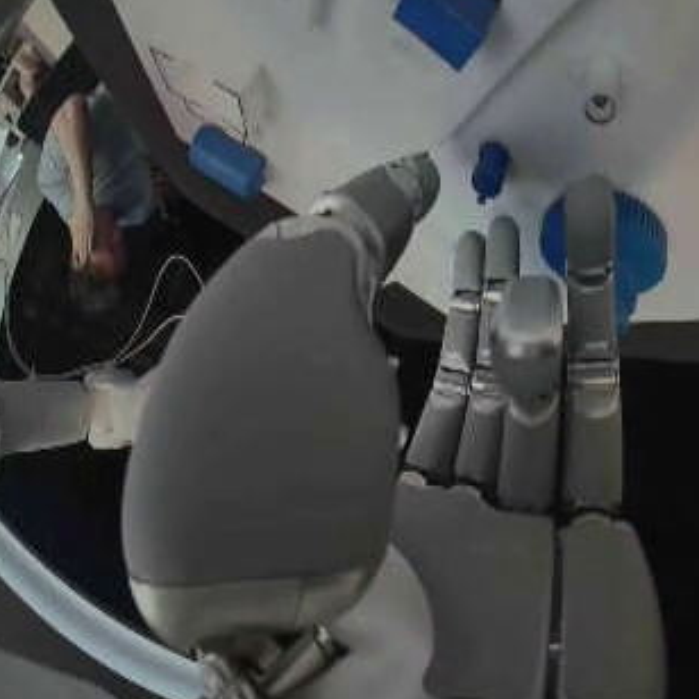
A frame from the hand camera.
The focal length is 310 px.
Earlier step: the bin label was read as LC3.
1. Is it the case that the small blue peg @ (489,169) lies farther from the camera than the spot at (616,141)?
yes
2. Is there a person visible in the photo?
Yes, a person can be seen on the left side of the photo.
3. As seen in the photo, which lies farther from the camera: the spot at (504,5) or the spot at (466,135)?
the spot at (466,135)
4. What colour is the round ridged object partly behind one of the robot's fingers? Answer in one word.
Blue
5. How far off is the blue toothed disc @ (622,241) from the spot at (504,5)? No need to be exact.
87 mm
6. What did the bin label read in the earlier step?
The bin label read LC3.
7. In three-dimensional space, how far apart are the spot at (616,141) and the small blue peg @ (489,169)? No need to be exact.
50 mm
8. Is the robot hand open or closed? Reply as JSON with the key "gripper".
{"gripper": "open"}
